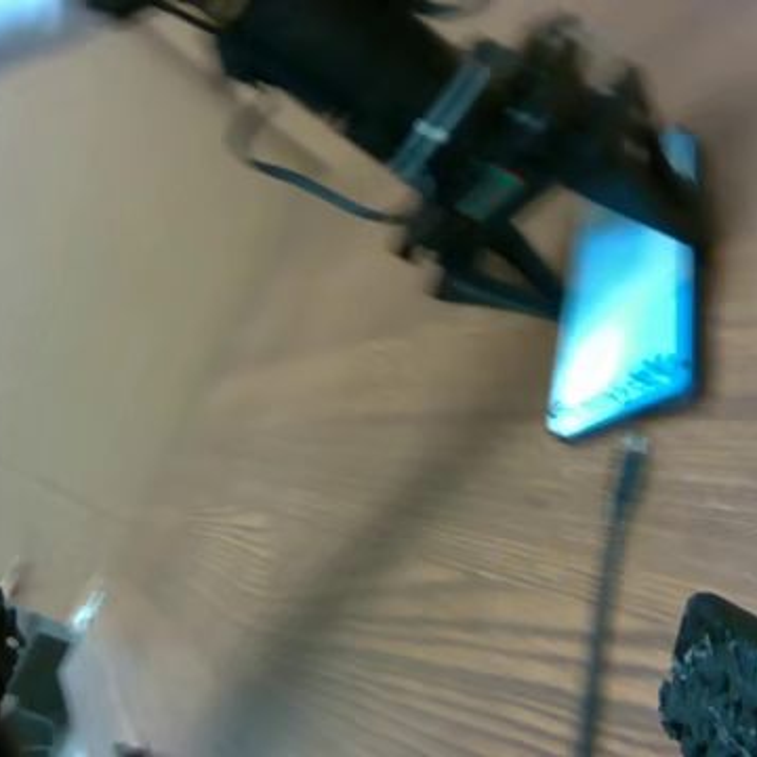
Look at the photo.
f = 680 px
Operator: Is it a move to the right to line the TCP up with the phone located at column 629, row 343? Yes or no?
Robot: Yes.
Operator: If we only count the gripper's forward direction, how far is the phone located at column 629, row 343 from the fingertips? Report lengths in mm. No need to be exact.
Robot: 199 millimetres.
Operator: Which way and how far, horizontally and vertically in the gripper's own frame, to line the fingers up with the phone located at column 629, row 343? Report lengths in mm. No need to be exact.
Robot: 118 millimetres right, then 37 millimetres down.
